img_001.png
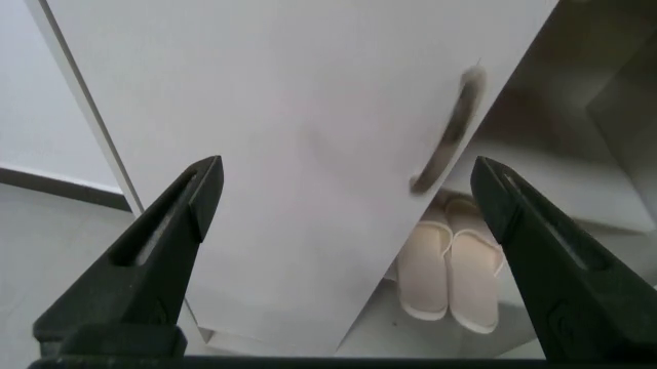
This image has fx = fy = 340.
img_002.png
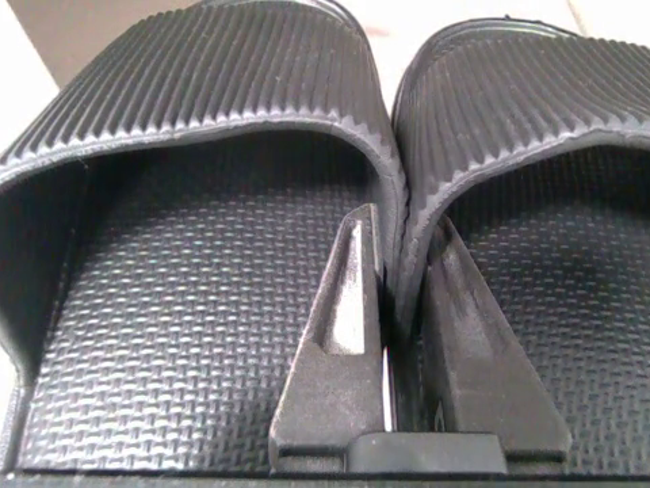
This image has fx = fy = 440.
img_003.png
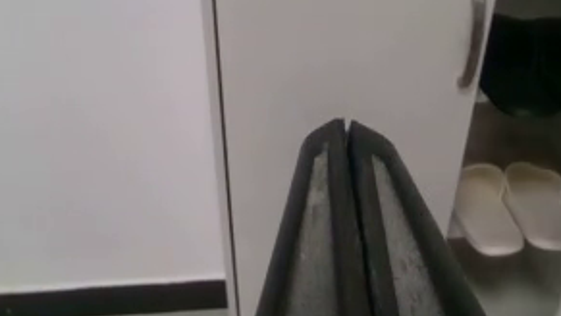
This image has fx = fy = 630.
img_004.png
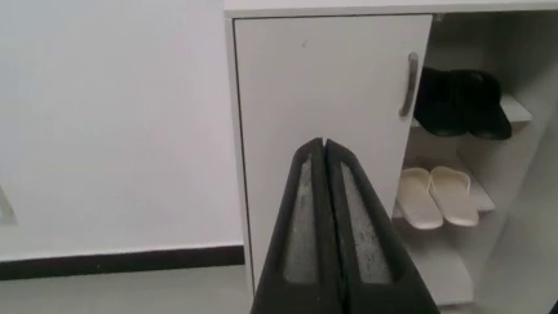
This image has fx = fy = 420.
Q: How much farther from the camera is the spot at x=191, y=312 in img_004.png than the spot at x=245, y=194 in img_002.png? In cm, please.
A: 77.7cm
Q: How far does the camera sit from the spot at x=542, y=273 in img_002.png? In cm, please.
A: 19.8cm
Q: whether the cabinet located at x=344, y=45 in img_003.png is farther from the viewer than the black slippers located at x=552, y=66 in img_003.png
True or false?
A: false
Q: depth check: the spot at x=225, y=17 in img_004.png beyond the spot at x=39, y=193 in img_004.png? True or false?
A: false
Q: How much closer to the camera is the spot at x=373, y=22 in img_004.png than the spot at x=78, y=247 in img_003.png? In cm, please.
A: 50.7cm
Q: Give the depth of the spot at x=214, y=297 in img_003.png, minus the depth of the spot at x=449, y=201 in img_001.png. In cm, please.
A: 52.5cm
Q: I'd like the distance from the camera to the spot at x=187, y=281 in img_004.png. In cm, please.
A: 106.5cm
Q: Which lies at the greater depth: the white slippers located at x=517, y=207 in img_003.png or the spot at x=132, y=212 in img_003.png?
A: the spot at x=132, y=212 in img_003.png
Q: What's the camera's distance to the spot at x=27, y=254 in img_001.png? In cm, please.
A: 78.9cm
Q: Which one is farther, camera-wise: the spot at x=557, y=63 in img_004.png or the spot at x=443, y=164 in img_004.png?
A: the spot at x=443, y=164 in img_004.png
